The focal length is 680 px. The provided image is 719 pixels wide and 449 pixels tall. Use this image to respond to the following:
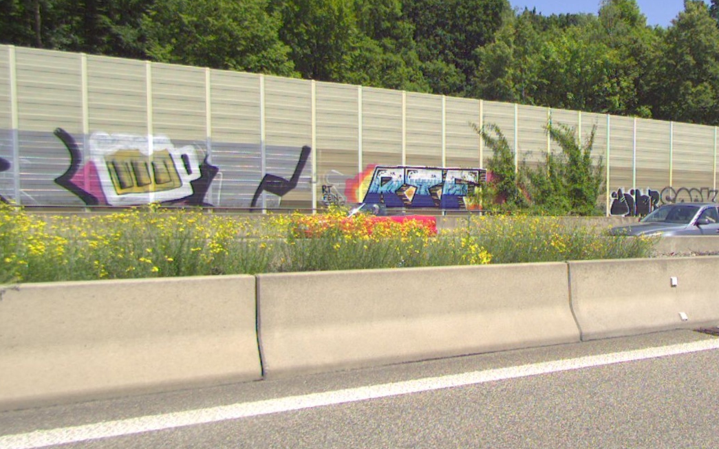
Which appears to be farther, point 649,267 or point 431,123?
point 431,123

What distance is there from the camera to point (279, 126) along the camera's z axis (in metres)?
26.5

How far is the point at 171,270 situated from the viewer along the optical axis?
21.6 ft

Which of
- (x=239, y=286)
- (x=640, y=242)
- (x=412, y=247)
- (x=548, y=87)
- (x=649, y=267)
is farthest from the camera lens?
(x=548, y=87)

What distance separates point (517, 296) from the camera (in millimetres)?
7082

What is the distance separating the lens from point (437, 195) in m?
29.7

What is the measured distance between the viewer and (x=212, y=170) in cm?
2568

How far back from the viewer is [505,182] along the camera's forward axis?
30.9 m

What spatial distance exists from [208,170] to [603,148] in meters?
19.9

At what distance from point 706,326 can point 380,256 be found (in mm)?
4062

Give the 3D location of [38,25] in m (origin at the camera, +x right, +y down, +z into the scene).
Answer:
(-20.72, -12.50, 46.59)

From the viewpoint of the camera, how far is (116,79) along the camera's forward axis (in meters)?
24.0

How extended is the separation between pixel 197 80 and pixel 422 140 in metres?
9.55

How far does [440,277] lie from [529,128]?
26404mm

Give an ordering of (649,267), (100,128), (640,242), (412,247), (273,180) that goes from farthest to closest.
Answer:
(273,180), (100,128), (640,242), (649,267), (412,247)

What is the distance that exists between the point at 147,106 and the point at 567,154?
766 inches

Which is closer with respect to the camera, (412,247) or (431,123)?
(412,247)

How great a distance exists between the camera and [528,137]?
31.6 m

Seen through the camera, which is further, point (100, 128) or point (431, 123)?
point (431, 123)

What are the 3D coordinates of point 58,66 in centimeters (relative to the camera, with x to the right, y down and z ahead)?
(-974, -499, 2330)

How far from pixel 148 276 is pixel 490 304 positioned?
330 cm

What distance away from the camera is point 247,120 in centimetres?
2604

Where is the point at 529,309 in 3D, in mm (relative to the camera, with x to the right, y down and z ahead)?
(1804, 868, 7040)
